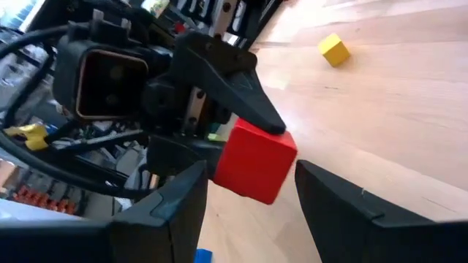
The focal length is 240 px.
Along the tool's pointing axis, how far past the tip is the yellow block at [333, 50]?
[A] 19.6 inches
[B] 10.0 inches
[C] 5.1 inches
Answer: B
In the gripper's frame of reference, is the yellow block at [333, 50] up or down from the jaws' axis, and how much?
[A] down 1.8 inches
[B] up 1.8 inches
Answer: B
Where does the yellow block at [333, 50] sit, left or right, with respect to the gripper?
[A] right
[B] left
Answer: A
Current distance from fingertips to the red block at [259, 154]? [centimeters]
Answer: 1.1 centimeters.
